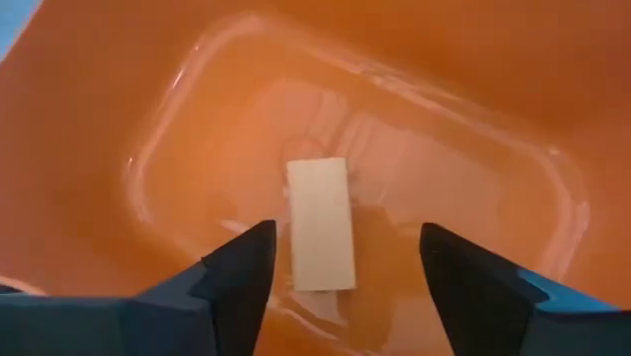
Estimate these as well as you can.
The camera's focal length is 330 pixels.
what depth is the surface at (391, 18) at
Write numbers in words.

sixteen centimetres

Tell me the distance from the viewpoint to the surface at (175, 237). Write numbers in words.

eighteen centimetres

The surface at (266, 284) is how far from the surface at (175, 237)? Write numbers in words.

eleven centimetres

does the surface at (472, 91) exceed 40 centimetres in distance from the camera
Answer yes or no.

no

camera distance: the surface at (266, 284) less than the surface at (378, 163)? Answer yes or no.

yes

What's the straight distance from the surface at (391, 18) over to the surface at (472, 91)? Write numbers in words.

six centimetres

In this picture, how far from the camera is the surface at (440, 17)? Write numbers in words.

fourteen centimetres

